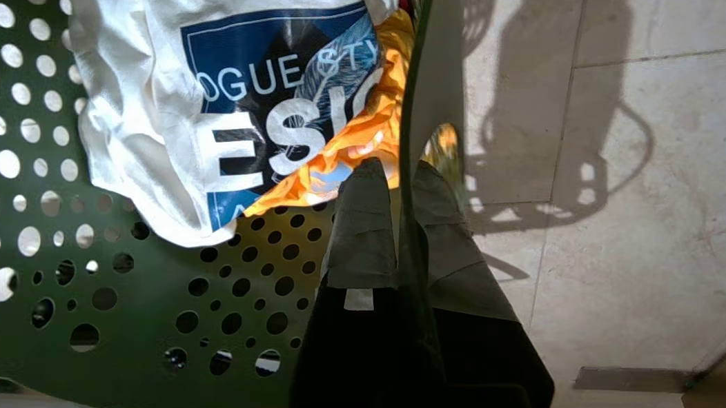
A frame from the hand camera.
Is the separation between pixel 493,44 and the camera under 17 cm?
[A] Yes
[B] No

B

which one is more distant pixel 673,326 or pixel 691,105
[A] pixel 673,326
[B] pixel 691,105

A

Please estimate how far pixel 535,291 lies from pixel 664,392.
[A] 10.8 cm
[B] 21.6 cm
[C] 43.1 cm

C

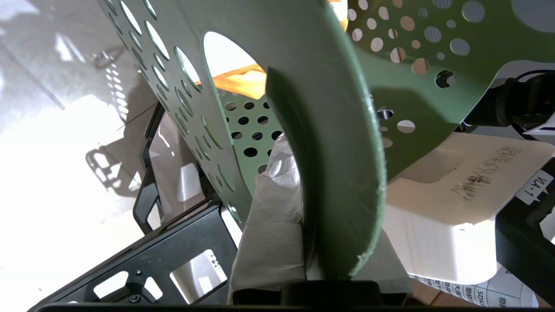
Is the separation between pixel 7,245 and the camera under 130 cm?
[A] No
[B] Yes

B

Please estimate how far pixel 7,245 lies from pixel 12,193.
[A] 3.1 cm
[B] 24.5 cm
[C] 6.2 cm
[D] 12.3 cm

D

